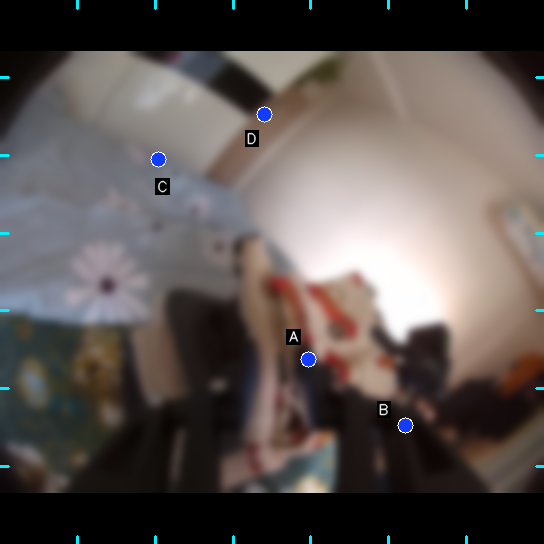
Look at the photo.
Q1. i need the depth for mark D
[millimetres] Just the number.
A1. 2146

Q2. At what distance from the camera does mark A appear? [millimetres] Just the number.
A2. 100

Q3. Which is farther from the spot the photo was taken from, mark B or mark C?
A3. mark C

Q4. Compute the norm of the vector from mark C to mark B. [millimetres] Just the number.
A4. 1187

